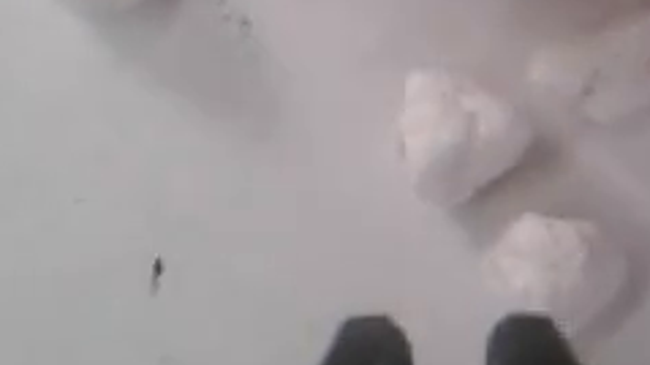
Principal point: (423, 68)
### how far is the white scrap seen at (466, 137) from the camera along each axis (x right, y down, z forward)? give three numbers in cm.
[0.7, 1.2, 22.1]

